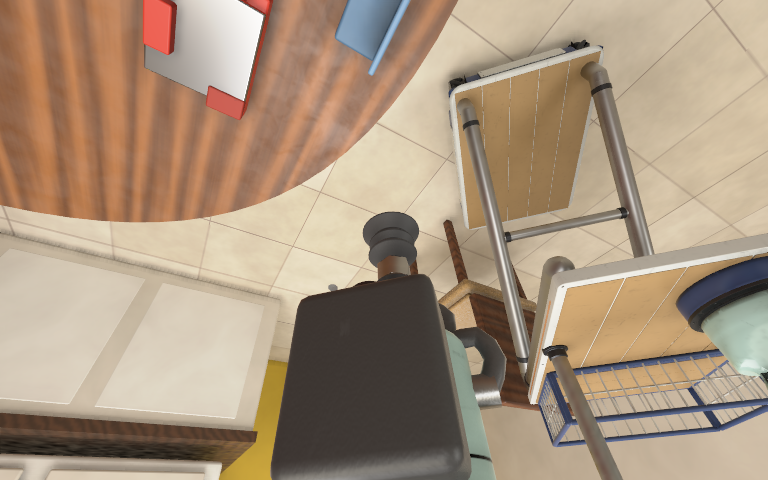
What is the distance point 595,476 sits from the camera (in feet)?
7.748

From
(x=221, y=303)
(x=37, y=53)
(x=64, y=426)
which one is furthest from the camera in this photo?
(x=221, y=303)

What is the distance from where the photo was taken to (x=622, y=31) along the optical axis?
1086 mm

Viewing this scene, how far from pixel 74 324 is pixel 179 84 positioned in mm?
1770

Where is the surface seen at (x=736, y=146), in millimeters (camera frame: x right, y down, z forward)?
(1664, -441, 1448)

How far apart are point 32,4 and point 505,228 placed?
5.976 ft

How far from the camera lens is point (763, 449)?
172.6cm

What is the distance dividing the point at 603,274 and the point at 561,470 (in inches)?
119.49

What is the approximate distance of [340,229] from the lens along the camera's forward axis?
173.1cm

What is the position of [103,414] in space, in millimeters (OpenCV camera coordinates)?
(-1276, 794, 1396)

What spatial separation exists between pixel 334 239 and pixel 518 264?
3.989 ft

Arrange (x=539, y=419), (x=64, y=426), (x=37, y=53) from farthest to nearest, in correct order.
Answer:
(x=539, y=419)
(x=64, y=426)
(x=37, y=53)

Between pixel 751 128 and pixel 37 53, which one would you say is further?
pixel 751 128

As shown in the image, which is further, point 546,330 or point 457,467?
point 546,330

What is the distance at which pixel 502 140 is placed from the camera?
3.997 feet

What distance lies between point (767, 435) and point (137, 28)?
123.75 inches

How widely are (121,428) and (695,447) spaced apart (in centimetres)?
325.3

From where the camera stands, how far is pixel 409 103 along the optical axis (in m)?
1.237

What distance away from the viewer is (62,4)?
15.49 inches

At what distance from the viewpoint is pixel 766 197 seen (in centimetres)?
169.2

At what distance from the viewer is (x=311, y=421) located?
0.170ft

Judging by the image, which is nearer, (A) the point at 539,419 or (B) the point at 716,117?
(B) the point at 716,117

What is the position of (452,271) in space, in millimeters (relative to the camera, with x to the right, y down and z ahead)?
(459, 211, 2057)
